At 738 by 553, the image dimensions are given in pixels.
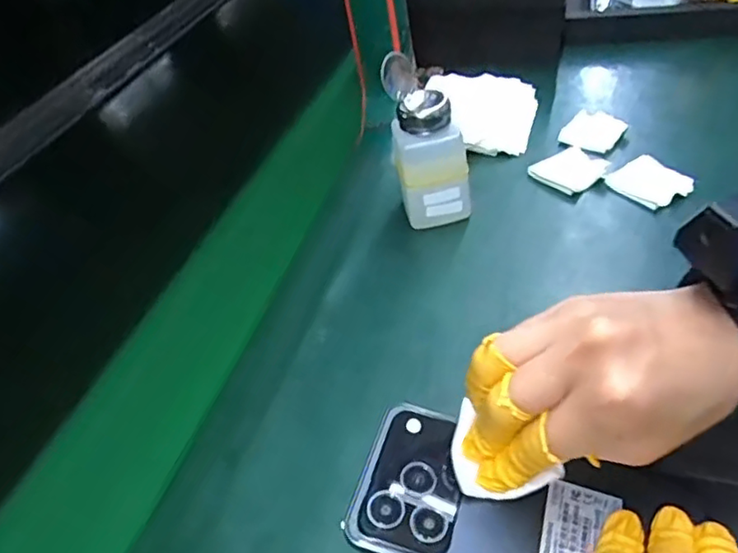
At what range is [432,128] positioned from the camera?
45.1cm

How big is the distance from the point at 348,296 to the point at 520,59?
1.287 feet

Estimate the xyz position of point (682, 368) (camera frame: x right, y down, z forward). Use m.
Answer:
(0.123, 0.036, 0.230)

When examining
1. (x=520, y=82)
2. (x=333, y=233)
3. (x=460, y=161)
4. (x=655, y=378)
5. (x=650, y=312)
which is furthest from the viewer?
(x=520, y=82)

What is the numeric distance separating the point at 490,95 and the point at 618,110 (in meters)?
0.130

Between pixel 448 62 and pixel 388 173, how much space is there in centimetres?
22.5

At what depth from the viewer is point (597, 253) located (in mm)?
450

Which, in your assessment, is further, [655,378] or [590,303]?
[590,303]

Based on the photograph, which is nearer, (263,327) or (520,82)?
(263,327)

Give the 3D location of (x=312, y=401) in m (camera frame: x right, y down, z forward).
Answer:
(-0.036, 0.080, 0.395)

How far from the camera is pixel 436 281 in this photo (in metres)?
0.474

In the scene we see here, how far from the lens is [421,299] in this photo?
464mm

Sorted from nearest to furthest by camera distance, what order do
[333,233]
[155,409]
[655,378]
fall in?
[655,378] < [155,409] < [333,233]

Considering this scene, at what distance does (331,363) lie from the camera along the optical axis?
41.6 cm

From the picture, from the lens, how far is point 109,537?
13.61 inches

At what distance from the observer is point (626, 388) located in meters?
0.223

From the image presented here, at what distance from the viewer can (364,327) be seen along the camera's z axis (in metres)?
0.445

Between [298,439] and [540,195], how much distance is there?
0.288 metres

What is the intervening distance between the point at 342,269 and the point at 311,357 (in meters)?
0.089

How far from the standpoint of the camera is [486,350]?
0.263m

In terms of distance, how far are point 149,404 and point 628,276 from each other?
13.42 inches

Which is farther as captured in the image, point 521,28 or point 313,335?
point 521,28

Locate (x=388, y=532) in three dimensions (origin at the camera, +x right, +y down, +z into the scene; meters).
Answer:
(0.009, 0.114, 0.273)
